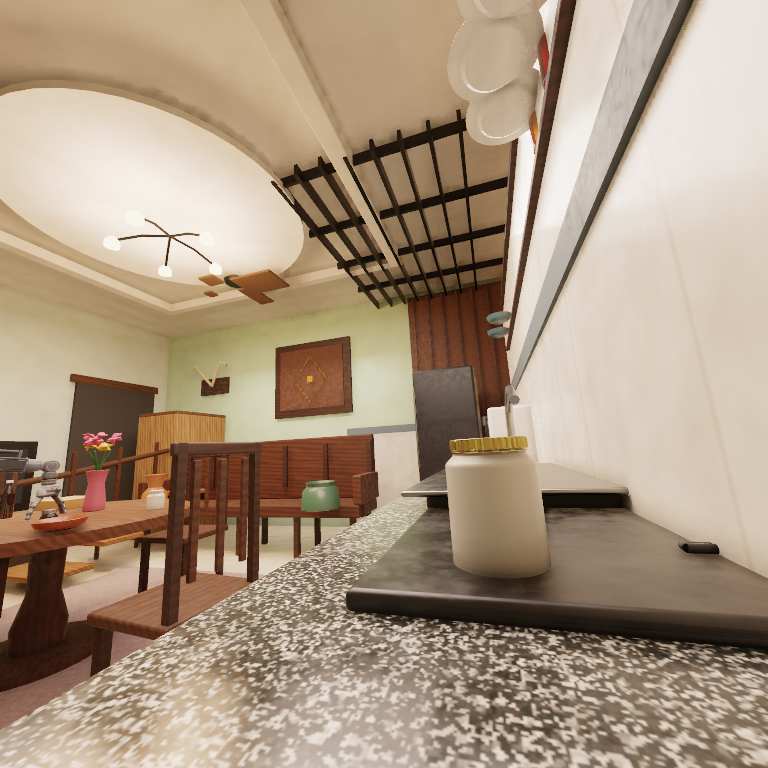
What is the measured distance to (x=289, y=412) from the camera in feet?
18.309

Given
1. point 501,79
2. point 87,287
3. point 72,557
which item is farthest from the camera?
point 87,287

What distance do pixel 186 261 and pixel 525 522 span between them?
4599 millimetres

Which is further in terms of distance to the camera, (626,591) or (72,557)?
(72,557)

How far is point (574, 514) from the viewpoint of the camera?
683mm

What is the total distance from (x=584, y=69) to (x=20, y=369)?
21.503ft

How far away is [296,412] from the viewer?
554.1cm

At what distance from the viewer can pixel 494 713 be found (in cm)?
21.9

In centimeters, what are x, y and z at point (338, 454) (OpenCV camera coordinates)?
(-56.5, 87.6, 417.5)

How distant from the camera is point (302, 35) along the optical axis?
196.4 centimetres

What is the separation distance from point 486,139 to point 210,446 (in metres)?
1.693

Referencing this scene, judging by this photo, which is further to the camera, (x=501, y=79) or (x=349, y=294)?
(x=349, y=294)

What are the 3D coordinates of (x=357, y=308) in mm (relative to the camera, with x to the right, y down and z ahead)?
(-440, -1253, 5577)

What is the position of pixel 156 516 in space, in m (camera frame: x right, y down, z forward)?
(-1.362, 0.793, 2.011)

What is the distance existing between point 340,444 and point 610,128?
393.3 cm

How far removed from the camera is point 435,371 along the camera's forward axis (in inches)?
145.79

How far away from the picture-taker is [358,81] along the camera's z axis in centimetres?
222.5

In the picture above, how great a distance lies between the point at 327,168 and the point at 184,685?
324.6 cm

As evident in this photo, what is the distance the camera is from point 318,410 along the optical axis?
542.4cm

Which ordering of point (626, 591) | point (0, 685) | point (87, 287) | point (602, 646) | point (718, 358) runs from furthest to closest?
point (87, 287) → point (0, 685) → point (718, 358) → point (626, 591) → point (602, 646)

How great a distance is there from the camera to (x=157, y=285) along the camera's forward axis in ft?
15.283

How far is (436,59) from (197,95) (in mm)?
1594

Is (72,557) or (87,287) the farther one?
(87,287)
